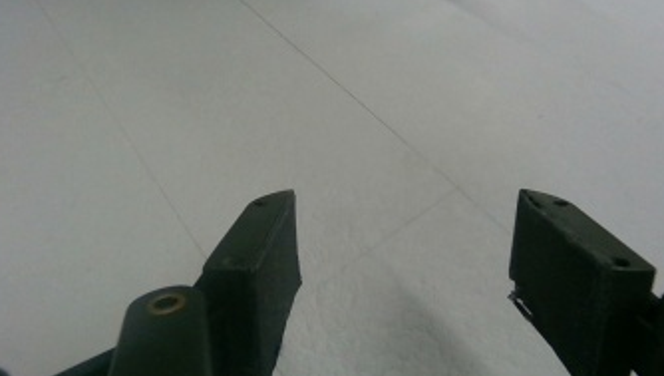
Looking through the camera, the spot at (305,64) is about 218 millimeters away.
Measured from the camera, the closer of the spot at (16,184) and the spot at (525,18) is the spot at (16,184).
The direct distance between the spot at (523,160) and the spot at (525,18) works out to 110 millimeters.
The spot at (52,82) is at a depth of 214 millimeters.
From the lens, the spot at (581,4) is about 247 millimeters away.
